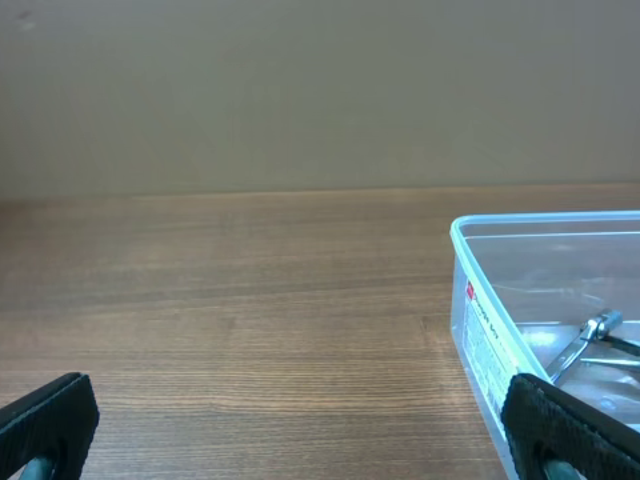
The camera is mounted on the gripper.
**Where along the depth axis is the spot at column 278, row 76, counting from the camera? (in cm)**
56 cm

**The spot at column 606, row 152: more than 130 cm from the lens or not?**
No

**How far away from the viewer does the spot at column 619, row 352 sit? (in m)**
0.33 m

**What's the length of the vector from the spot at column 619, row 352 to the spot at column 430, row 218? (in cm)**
25 cm

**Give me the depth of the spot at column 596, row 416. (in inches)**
3 in

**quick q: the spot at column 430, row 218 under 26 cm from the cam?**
No

